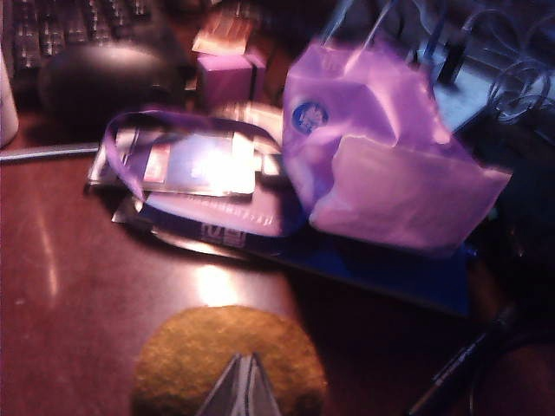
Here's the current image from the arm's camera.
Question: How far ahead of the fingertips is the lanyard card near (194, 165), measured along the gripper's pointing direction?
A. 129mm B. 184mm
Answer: B

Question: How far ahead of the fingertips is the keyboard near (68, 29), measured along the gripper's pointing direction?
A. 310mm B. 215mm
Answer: A

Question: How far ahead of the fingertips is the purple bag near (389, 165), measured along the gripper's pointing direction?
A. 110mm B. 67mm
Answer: A

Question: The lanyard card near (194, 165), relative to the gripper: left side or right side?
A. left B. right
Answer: A

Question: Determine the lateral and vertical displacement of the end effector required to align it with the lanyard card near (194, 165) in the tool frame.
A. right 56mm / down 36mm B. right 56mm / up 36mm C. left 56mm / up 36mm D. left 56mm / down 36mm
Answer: D

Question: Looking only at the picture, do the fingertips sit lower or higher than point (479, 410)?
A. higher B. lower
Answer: A

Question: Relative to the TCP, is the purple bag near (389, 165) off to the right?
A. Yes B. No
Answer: A

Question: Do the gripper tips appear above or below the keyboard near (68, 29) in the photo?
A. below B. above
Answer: A

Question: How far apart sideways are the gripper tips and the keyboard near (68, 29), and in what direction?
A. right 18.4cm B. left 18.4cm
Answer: B

